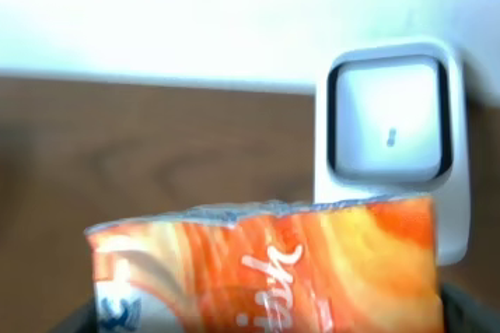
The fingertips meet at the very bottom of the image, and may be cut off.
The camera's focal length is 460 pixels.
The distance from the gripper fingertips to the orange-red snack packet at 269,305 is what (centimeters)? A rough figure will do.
2 cm
